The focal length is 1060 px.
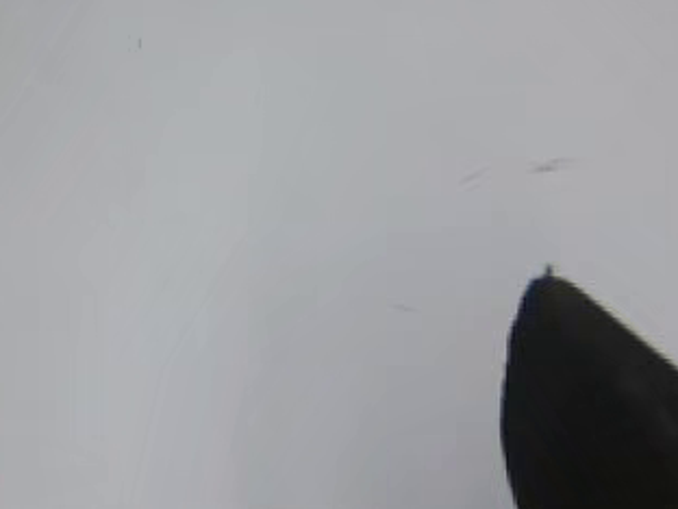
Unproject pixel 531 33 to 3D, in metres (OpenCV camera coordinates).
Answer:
(0.078, -0.090, 0.436)

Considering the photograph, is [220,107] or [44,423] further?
[220,107]

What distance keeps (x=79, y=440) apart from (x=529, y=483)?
25.1 cm

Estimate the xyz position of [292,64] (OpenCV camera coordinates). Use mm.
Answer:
(-19, -76, 423)

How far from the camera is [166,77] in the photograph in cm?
41.7

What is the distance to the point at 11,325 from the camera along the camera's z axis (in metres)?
0.363

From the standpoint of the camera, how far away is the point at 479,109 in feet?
1.365

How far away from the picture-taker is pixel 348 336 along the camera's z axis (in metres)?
0.367

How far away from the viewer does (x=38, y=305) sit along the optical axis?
1.202 feet

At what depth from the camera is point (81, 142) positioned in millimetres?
400

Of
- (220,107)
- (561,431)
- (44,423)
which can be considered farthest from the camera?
(220,107)

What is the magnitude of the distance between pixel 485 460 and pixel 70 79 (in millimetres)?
213

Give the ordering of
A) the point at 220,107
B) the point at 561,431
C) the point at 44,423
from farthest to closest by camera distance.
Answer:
the point at 220,107, the point at 44,423, the point at 561,431

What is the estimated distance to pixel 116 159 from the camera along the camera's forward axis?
1.302ft

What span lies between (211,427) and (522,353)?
243 millimetres

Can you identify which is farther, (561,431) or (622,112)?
(622,112)

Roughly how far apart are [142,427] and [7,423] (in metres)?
0.044

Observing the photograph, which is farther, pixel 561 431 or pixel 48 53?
pixel 48 53

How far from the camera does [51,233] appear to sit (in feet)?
1.247

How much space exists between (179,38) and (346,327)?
144 millimetres

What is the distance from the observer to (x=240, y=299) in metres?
0.372

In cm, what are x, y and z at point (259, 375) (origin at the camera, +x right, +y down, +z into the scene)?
(-2.7, 4.0, 35.8)
